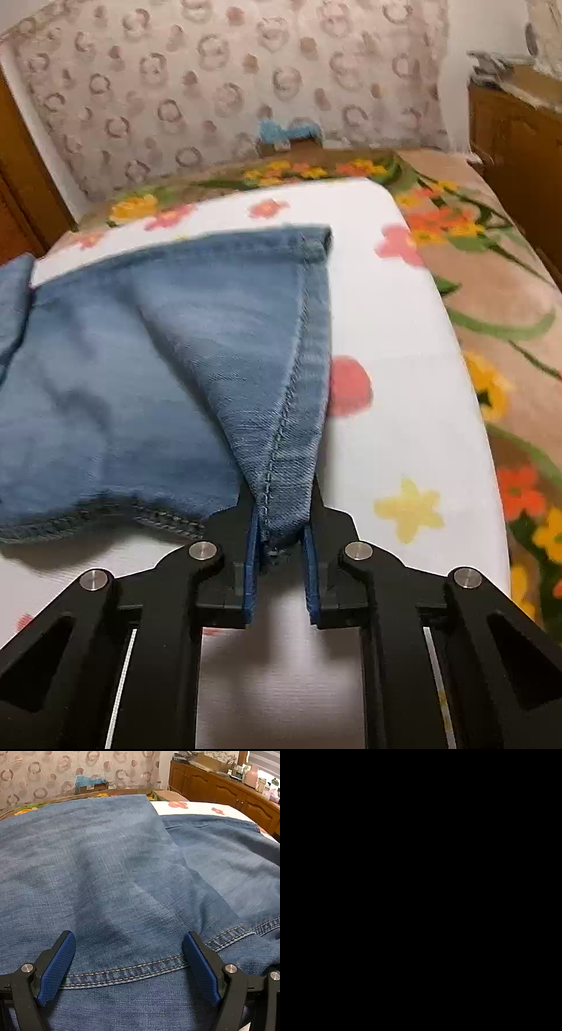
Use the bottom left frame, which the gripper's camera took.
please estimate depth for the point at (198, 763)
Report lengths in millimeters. 1372
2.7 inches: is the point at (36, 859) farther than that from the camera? yes
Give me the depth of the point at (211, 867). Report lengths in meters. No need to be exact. 0.19
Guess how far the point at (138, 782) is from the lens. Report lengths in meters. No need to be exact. 1.71
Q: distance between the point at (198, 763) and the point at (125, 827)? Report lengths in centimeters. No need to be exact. 190
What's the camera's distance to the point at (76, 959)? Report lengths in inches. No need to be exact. 4
